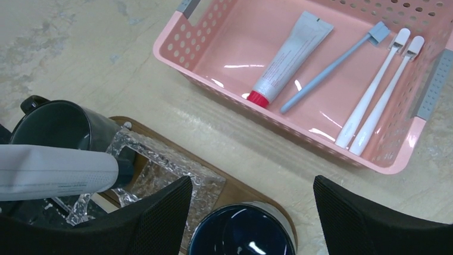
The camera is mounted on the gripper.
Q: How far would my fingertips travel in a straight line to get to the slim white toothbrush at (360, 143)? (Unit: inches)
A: Approx. 8.3 in
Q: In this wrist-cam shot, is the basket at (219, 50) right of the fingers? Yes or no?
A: No
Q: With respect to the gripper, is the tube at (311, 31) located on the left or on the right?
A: Right
